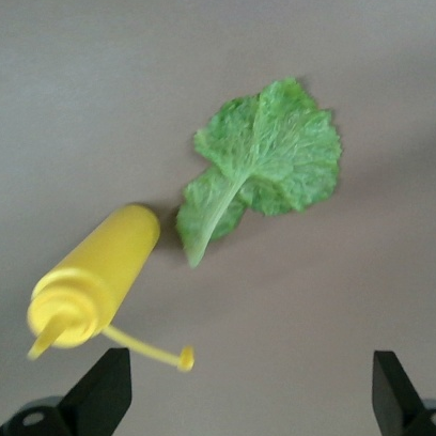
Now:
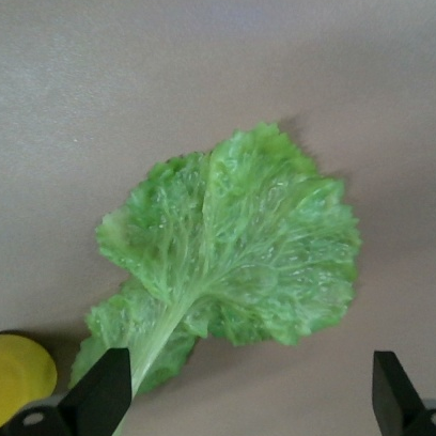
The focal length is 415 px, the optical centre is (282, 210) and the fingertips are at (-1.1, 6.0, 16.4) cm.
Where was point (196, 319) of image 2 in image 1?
[246, 192]
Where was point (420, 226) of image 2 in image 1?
[376, 142]
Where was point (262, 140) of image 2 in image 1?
[286, 87]
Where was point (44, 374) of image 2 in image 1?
[152, 231]
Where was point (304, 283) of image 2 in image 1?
[308, 173]
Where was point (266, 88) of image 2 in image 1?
[288, 59]
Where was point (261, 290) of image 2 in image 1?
[284, 173]
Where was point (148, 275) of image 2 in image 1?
[222, 162]
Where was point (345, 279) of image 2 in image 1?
[332, 173]
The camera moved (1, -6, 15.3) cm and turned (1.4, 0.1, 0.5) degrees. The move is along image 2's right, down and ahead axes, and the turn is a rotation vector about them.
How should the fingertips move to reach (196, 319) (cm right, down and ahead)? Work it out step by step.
Same point in image 1: (246, 192)
Lens distortion: small
Corrected for the turn = (246, 192) rotated by (-1.4, -0.1, -0.5) degrees = (245, 202)
Shift in y = 202 - 319 = -117 px
Pixels from centre = 202 - 210 = -8 px
Depth = (focal length · move down - pixels from centre · move ahead) / shift = (415 · (-6) - (-8) · 15.3) / (-117) = (-2490 - (-122.4)) / (-117) = -2367.6 / (-117) = 20.2 cm
Right of the camera = (x - centre x) · depth / focal length = (196 - 282) · 20.2 / 415 = -4.2 cm
Down from the camera = (y - centre y) · depth / focal length = (319 - 210) · 20.2 / 415 = 5.3 cm
From the fingertips = (right, down, depth) - fingertips = (-4.2, 5.3, 20.2) - (-1.1, 6.0, 16.4) = (-3.1, -0.7, 3.8) cm
If I closed now, would that point be between the fingertips? no
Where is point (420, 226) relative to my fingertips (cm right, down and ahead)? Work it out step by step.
Same point in image 1: (376, 142)
Lens distortion: small
Corrected for the turn = (376, 142) rotated by (-1.4, -0.1, -0.5) degrees = (374, 152)
Shift in y = 152 - 226 = -74 px
Pixels from centre = 152 - 210 = -58 px
Depth = (focal length · move down - pixels from centre · move ahead) / shift = (415 · (-6) - (-58) · 15.3) / (-74) = (-2490 - (-887.4)) / (-74) = -1602.6 / (-74) = 21.7 cm
Right of the camera = (x - centre x) · depth / focal length = (420 - 282) · 21.7 / 415 = 7.2 cm
Down from the camera = (y - centre y) · depth / focal length = (226 - 210) · 21.7 / 415 = 0.8 cm
From the fingertips = (right, down, depth) - fingertips = (7.2, 0.8, 21.7) - (-1.1, 6.0, 16.4) = (8.3, -5.2, 5.3) cm
If I closed now, would that point be between the fingertips? no
